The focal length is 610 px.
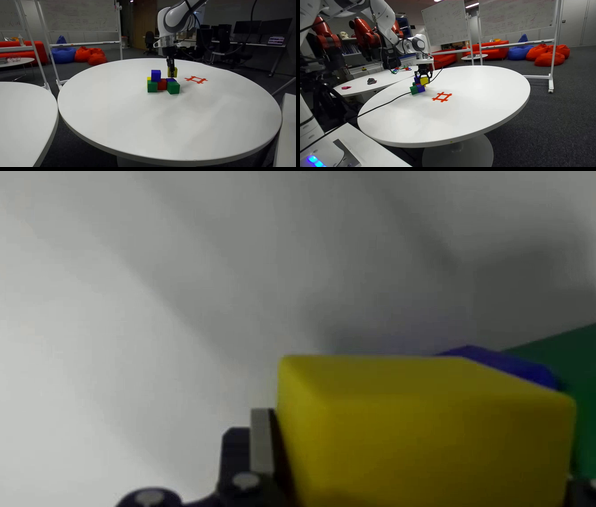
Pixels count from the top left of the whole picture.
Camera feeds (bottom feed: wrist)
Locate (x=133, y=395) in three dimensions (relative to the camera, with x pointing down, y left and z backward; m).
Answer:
(0.019, 0.056, -0.204)

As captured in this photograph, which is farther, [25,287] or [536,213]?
[536,213]

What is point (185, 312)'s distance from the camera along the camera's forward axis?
20.4cm

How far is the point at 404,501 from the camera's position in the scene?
0.12 metres

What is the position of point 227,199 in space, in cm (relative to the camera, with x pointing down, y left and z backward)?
(-4.6, 2.4, -20.3)

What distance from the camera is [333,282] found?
8.40 inches

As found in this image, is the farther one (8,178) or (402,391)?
(8,178)

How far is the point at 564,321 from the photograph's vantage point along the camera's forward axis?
0.23 meters

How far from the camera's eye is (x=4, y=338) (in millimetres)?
193

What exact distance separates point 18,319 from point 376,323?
0.12 metres

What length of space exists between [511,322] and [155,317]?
12.8 centimetres

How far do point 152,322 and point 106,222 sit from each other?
35mm

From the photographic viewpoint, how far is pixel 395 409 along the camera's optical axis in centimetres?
11.6

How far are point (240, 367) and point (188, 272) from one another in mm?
37

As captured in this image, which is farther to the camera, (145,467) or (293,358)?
(145,467)

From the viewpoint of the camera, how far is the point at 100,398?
0.20 metres

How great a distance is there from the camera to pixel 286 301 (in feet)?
0.69
